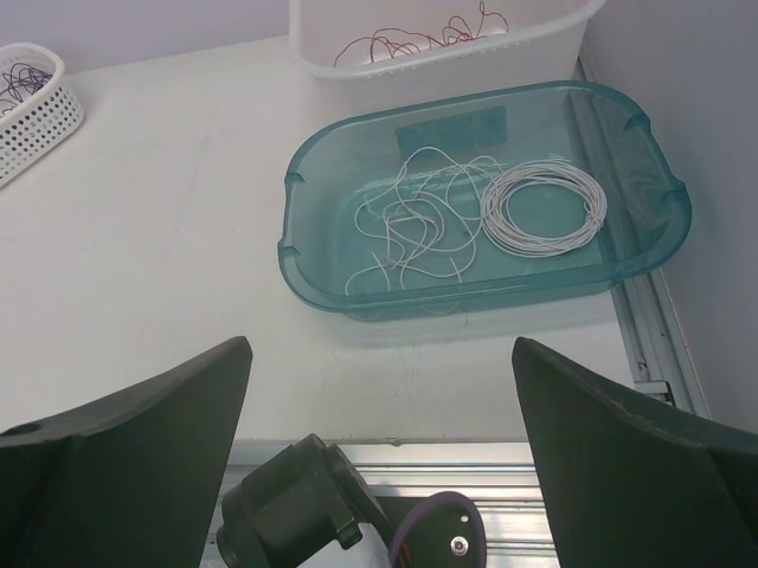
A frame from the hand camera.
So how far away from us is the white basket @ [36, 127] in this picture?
71.9 centimeters
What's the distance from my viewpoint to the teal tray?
51.7 centimeters
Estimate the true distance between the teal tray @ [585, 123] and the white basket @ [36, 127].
80.1 centimeters
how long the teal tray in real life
36.3 centimeters
